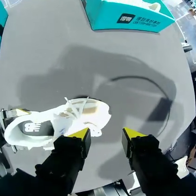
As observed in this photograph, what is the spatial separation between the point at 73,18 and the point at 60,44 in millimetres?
130

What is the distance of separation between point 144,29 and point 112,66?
10.18 inches

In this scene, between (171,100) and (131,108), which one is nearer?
(131,108)

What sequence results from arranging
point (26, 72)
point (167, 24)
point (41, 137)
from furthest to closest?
point (167, 24)
point (26, 72)
point (41, 137)

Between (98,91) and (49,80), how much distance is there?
0.154m

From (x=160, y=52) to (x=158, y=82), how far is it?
0.524 feet

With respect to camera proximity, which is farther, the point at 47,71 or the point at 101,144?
the point at 101,144

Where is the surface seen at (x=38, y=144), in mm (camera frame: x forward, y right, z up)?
(188, -146, -114)

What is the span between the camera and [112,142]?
31.2 centimetres

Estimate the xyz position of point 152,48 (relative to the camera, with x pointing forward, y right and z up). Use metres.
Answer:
(0.349, 0.239, 0.218)

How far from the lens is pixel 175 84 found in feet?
1.261

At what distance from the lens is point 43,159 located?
25.9 cm

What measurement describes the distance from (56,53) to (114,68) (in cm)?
19.5

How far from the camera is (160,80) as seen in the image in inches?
14.10

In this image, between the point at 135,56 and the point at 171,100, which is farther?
the point at 171,100

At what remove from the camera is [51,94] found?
0.881 ft

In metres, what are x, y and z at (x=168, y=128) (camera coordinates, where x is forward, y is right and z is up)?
(0.375, 0.341, -0.156)

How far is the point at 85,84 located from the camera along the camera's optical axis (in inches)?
11.43

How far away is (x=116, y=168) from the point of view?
0.316 m

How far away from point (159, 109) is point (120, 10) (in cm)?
40.0

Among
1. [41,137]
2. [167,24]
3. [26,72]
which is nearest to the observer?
[41,137]

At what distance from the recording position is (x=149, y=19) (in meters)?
0.245

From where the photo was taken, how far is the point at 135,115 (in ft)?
1.079
